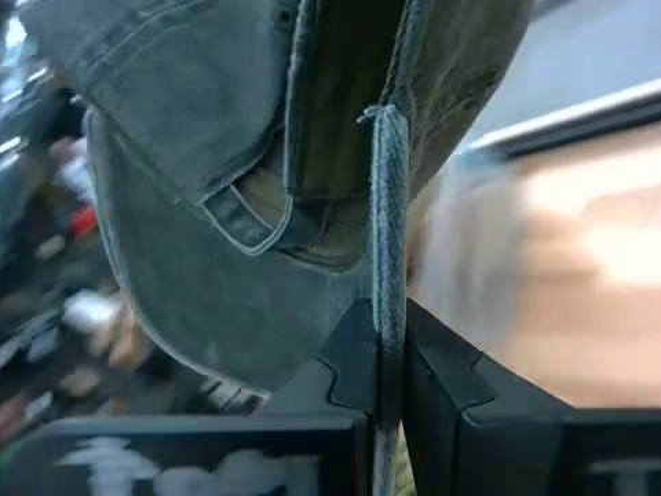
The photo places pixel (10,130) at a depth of 308.8 cm.
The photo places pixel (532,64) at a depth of 49.2 cm.
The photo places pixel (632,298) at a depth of 34.1 cm.
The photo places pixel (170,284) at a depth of 16.7 cm.
